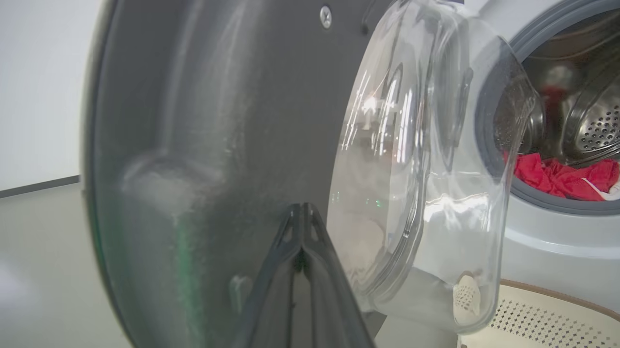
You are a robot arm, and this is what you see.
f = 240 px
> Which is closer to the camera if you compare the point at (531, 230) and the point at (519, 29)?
The point at (519, 29).
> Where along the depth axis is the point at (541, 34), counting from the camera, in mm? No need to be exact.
309 mm.
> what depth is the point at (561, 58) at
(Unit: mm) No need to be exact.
534 mm.
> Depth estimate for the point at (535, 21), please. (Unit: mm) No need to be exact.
306 mm.
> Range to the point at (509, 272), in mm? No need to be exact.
484 mm.
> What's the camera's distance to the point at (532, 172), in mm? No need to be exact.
416 mm.
